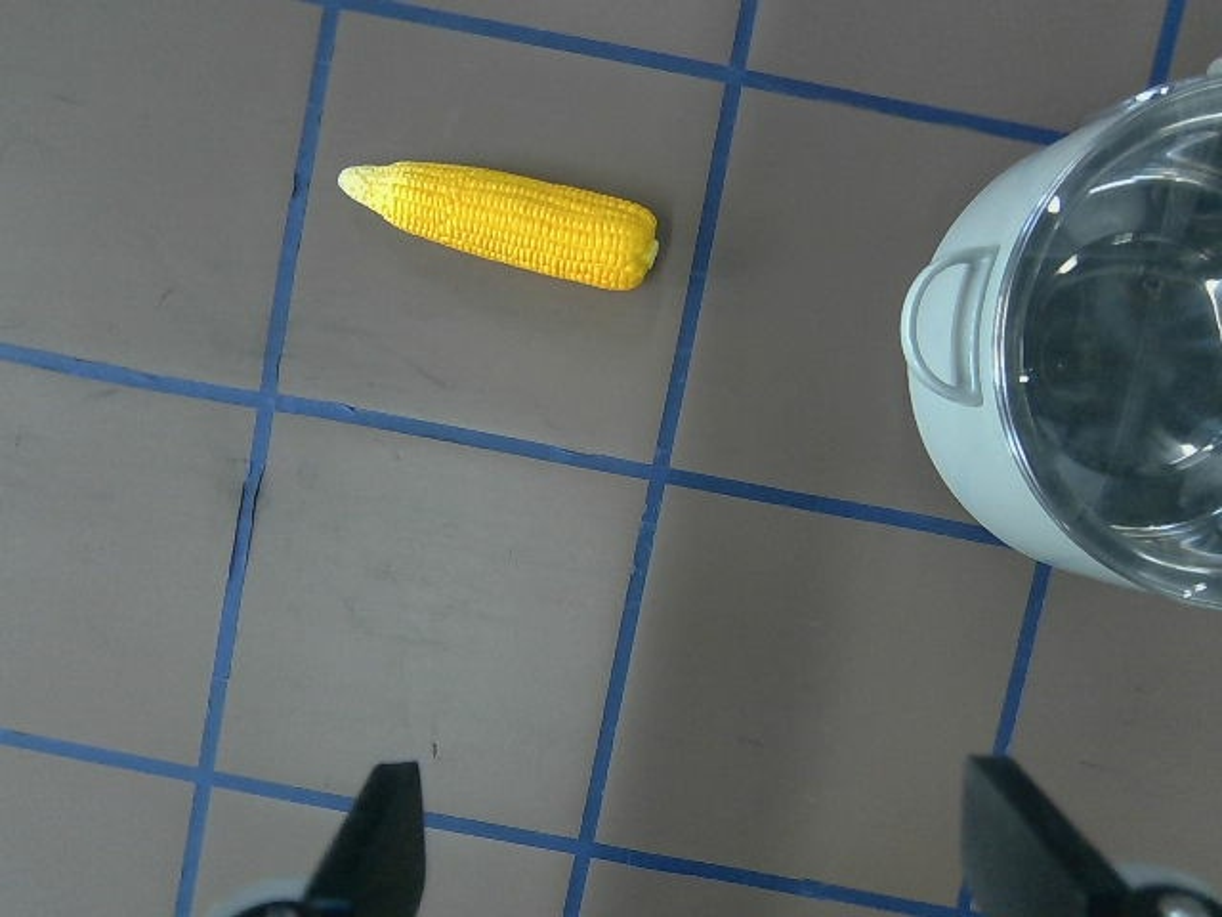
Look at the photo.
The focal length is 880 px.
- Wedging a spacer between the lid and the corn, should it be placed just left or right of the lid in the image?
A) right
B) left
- B) left
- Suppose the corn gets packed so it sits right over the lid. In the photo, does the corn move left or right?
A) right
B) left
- A) right
